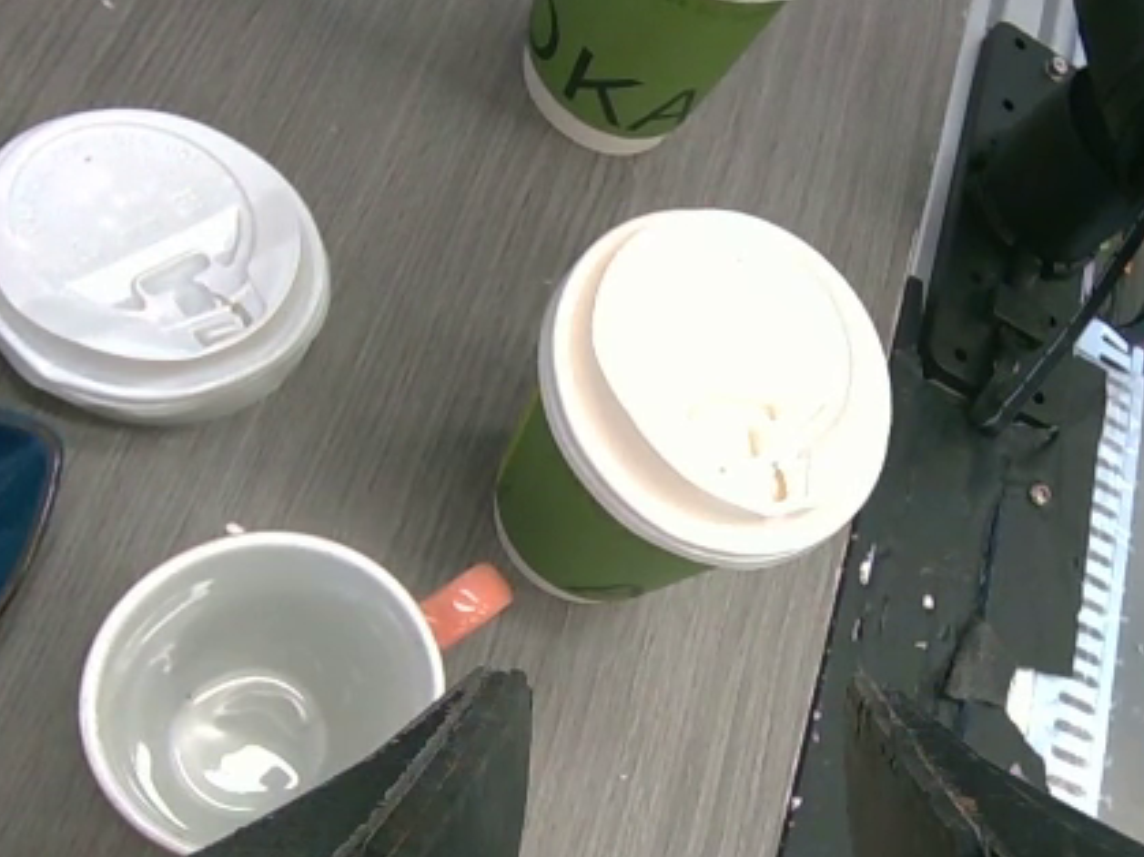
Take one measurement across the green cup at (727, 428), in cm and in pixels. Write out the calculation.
Real size ≈ 8.3 cm
Edges: (542, 374), (878, 472)
Size in pixels = √((878 - 542)² + (472 - 374)²) = 350 px
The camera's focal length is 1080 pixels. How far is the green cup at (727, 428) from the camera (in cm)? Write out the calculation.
Distance = focal length × real size / size in pixels = 1080 × 8.3 / 350 = 25.6 cm
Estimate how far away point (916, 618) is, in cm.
39.5
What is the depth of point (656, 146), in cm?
40.5
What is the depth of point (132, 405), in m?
0.281
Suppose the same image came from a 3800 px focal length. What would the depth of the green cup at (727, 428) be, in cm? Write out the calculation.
Distance = focal length × real size / size in pixels = 3800 × 8.3 / 350 = 90.1 cm
